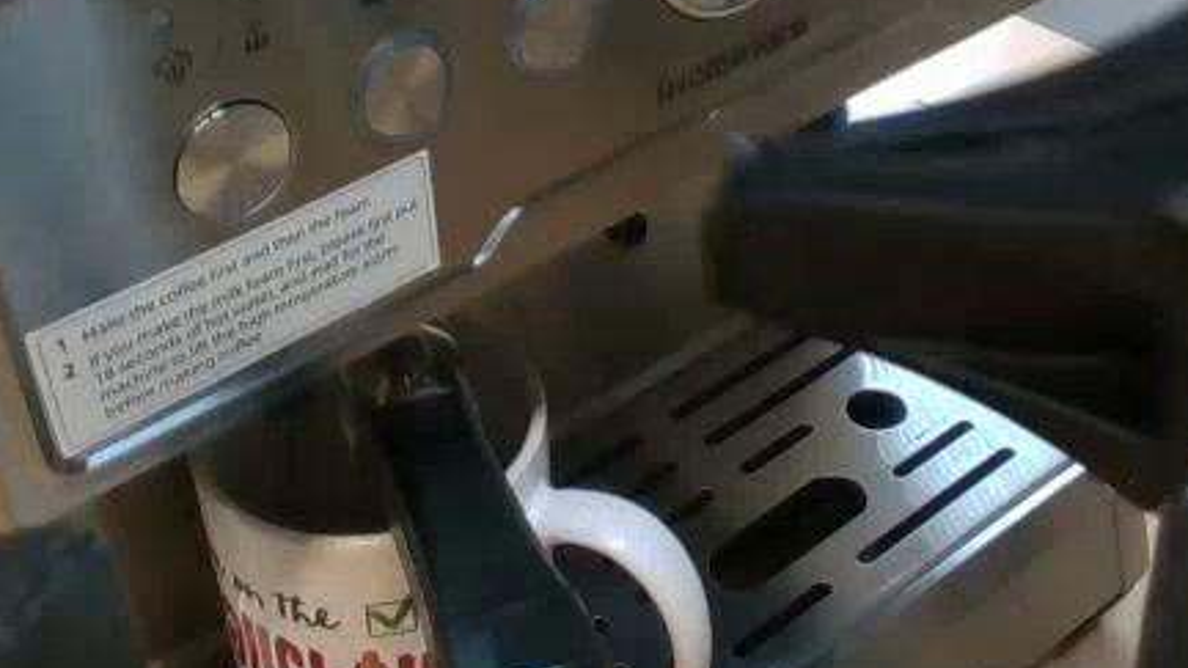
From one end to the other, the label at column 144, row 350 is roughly 67 mm.
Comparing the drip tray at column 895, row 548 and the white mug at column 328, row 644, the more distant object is the drip tray.
